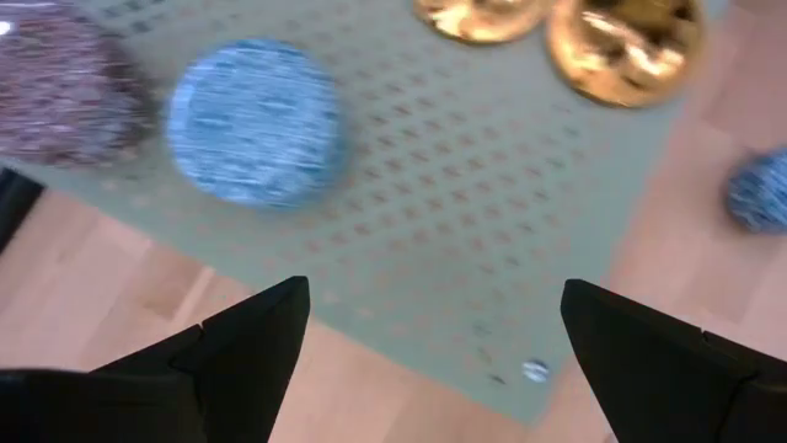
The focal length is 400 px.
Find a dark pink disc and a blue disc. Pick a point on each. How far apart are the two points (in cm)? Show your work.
Dark pink disc: at (62, 91), depth ≈ 14.3 cm
Blue disc: at (251, 121), depth ≈ 14.0 cm
Gap across the image ≈ 7.1 cm
Depth gap = 14.3 - 14.0 = 0.3 cm
Straight-line distance = √(gap across the image² + depth gap²) = √(7.1² + 0.3²) = 7.1 cm
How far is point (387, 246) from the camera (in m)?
0.17
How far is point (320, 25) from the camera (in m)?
0.18
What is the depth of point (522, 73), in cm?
18.1
